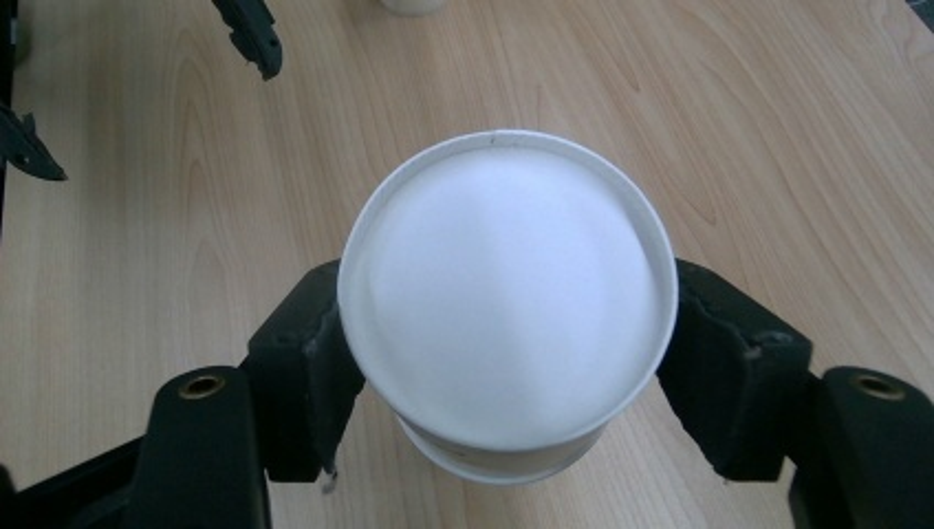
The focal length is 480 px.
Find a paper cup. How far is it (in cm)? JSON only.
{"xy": [507, 281], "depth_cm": 8.1}
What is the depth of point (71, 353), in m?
0.27
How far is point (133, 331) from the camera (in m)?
0.27
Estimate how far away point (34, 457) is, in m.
0.25
